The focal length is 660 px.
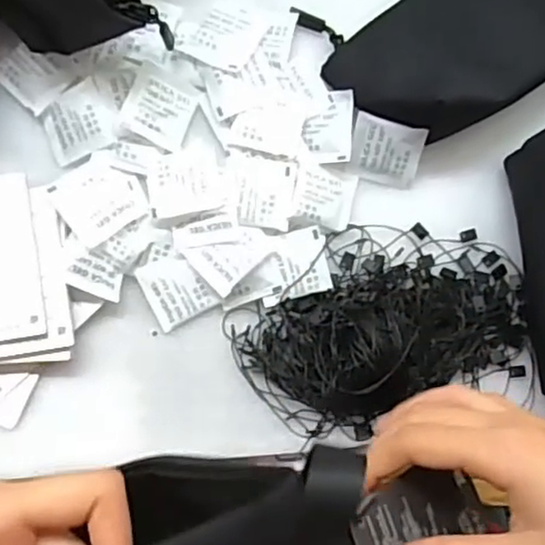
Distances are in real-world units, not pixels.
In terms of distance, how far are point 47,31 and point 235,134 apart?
11.5cm

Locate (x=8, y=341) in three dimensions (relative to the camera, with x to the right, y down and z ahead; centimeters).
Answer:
(-14.5, 3.8, 37.9)

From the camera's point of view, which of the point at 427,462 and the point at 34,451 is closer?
the point at 427,462

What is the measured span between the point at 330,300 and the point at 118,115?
0.538ft

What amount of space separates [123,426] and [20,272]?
107 millimetres

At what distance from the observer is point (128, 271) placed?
0.394m

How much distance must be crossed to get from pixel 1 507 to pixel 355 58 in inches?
11.74

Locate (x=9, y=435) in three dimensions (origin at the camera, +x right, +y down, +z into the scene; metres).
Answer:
(-0.150, 0.094, 0.396)

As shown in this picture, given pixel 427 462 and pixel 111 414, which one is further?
pixel 111 414

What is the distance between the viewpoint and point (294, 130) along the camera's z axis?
39.2cm

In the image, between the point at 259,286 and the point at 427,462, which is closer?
the point at 427,462

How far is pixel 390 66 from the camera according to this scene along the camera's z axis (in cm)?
38.9

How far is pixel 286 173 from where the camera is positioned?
38.9 centimetres

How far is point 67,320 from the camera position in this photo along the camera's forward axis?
0.381 metres

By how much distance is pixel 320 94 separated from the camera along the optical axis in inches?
15.54

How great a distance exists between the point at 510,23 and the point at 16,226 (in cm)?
31.3

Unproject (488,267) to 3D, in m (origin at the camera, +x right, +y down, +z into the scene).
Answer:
(0.136, -0.003, 0.405)

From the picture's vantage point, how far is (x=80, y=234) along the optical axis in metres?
0.382

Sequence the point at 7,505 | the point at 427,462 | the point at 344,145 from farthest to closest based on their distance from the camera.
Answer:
1. the point at 344,145
2. the point at 427,462
3. the point at 7,505

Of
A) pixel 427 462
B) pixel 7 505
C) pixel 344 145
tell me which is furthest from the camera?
pixel 344 145

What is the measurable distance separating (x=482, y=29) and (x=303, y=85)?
4.53 inches

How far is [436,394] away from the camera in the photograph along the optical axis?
1.070ft

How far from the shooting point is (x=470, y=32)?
1.278 ft
